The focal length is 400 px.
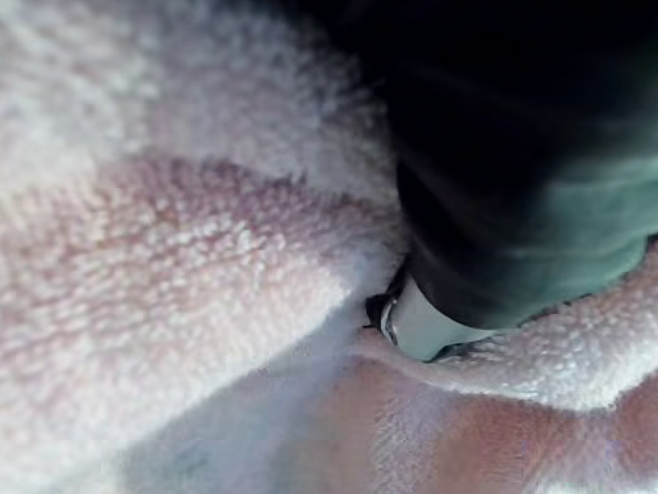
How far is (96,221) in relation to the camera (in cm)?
6.6

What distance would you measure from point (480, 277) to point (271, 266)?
1.44 inches

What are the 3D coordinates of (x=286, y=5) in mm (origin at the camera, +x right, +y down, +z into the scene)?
(-6, -34, 58)

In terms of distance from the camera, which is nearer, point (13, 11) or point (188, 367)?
point (13, 11)

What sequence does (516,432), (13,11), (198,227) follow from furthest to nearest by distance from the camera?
(516,432) → (198,227) → (13,11)

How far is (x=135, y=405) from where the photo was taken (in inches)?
3.12

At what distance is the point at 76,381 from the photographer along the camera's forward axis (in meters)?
0.073

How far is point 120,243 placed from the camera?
2.68 inches

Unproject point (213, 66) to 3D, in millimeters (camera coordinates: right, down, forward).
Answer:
(-16, -25, 59)

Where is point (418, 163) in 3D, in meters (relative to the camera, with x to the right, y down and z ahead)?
(0.014, -0.013, 0.063)

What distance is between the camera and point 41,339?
0.069 m

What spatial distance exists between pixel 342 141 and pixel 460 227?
0.081 ft

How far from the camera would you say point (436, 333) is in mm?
71

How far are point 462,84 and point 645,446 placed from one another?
87 mm

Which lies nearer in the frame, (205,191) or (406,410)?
(205,191)

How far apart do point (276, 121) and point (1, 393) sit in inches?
2.50

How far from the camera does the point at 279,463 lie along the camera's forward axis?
111mm

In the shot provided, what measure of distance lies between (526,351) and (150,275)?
7.0 centimetres

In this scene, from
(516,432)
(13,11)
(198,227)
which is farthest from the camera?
(516,432)

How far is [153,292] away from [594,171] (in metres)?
0.070

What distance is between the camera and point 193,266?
0.071 metres

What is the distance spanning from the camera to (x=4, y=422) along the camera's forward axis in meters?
0.071
